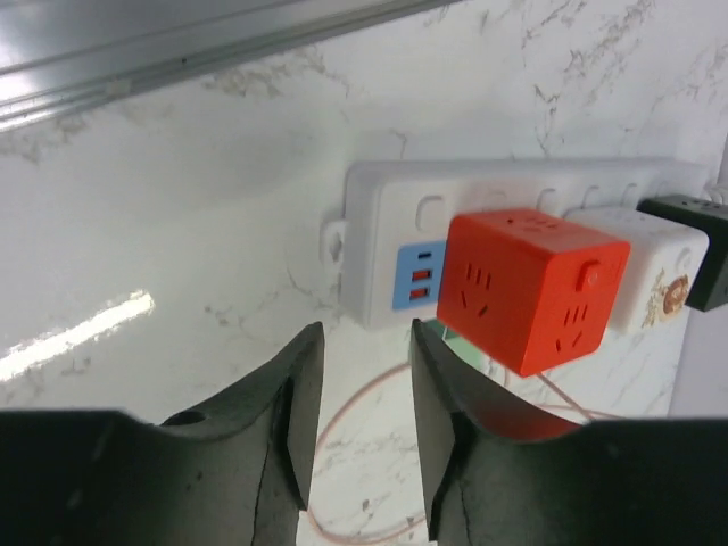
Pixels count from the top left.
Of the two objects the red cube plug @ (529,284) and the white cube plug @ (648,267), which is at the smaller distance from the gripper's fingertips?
the red cube plug
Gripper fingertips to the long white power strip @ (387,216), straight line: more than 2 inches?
yes
